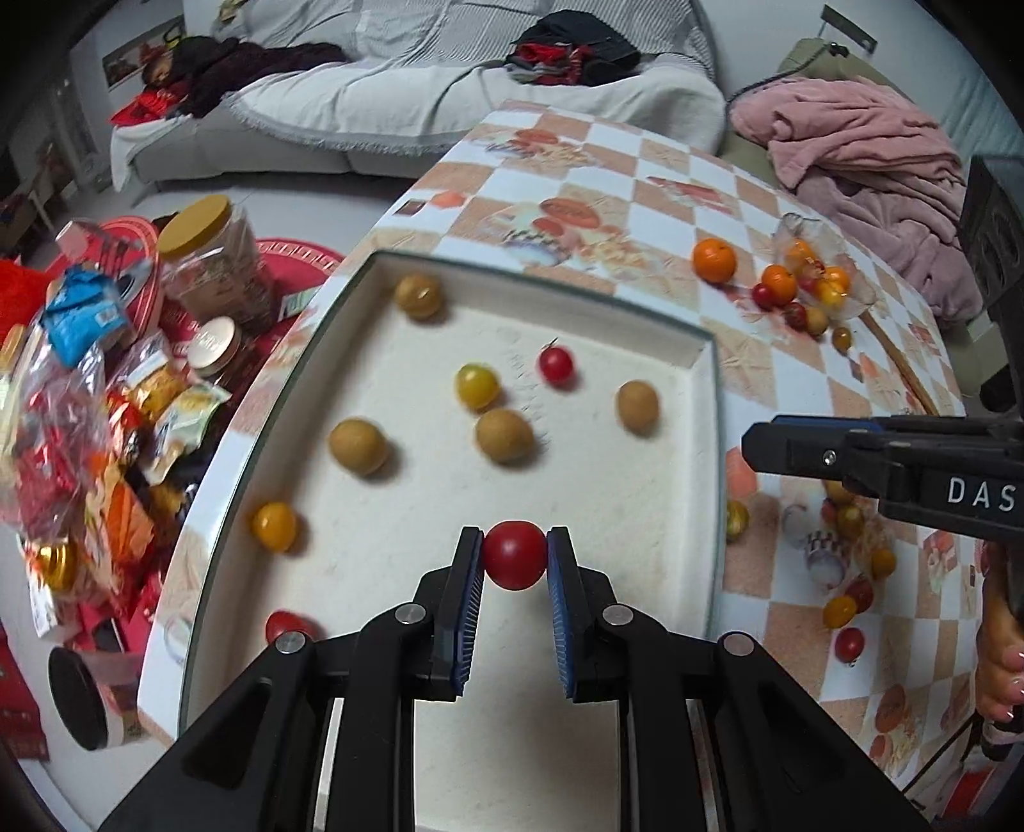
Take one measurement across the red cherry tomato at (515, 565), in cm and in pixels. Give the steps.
Actual size ≈ 2.2 cm
Endpoints: (515, 520), (515, 591)
Apparent size = 591 - 520 = 71 px
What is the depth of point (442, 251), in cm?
25.7
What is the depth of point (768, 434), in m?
0.12
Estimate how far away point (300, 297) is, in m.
0.46
